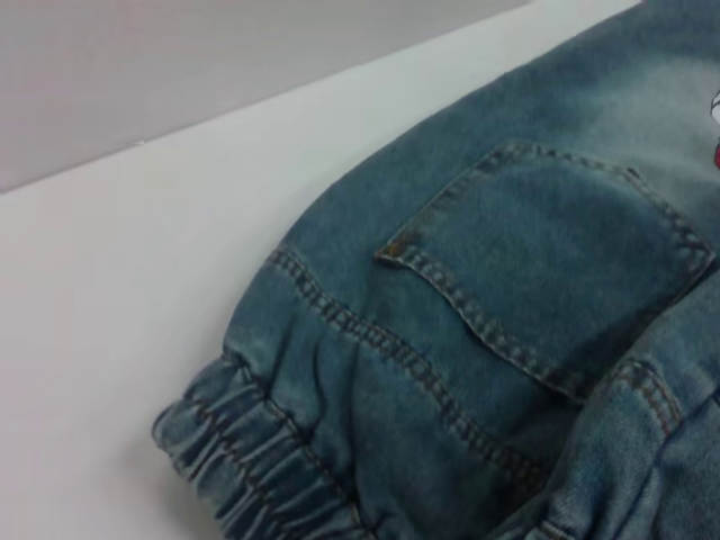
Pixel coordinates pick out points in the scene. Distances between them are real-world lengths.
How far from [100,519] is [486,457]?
13.9 cm

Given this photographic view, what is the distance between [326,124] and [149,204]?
102mm

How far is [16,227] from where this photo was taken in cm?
31.9

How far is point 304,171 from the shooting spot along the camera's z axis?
343mm

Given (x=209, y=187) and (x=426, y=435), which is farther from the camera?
(x=209, y=187)

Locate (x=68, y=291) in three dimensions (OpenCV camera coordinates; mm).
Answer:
(-122, 8, 296)

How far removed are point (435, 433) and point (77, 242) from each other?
0.182 metres

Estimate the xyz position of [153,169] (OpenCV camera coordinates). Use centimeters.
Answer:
(-10.0, -5.2, 34.5)

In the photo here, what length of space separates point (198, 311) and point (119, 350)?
35 mm

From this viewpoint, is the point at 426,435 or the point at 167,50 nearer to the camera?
the point at 426,435

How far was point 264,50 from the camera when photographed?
1.188 ft

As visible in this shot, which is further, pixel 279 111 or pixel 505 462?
pixel 279 111

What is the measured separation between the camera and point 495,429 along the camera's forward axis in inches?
10.26

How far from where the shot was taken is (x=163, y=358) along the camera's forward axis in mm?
279

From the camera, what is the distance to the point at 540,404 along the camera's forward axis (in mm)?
267

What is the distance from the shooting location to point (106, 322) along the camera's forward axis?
0.287 m

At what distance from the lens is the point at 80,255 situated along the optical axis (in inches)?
12.13
